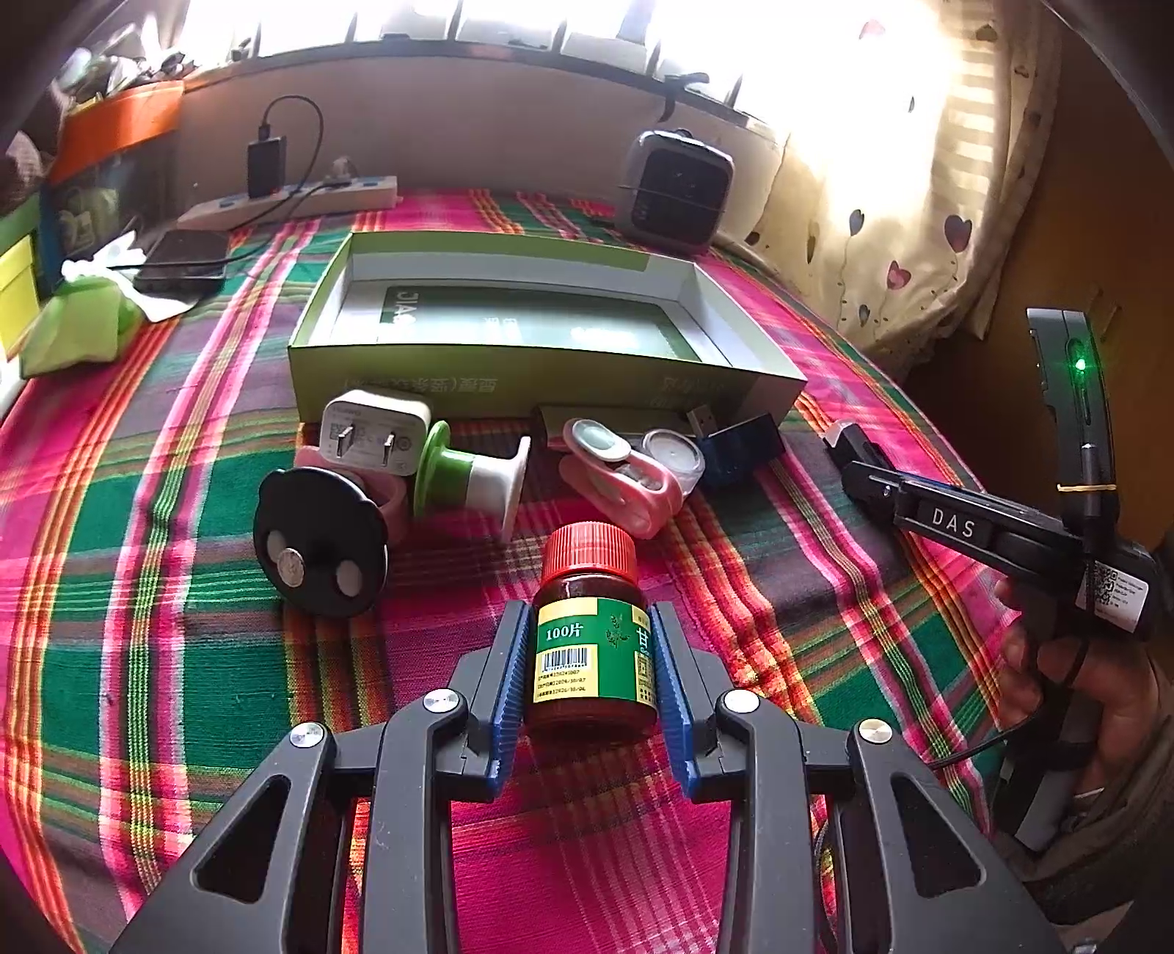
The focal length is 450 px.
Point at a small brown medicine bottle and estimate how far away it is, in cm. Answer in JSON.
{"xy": [593, 641], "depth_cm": 9.6}
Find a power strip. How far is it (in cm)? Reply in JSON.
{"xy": [365, 194], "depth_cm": 34.5}
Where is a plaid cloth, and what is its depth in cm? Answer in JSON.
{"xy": [805, 627], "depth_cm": 15.2}
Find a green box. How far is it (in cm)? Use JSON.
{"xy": [495, 326], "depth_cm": 23.2}
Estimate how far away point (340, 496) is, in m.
0.10
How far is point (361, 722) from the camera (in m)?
0.10
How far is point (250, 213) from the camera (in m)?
0.29
